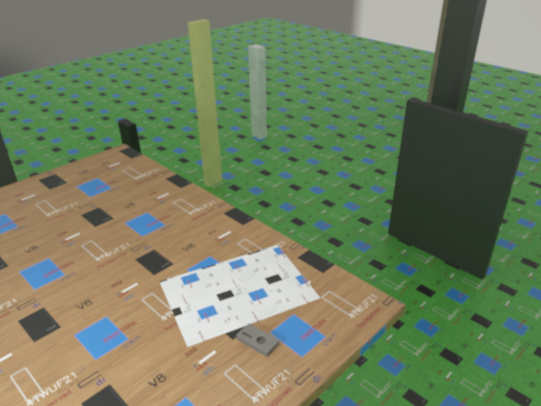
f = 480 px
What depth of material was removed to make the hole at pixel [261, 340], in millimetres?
About 9 mm.

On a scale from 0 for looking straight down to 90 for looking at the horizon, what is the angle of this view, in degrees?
About 57 degrees.

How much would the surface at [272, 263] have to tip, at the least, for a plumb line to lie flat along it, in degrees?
About 90 degrees.

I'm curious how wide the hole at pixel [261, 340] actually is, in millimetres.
About 19 mm.

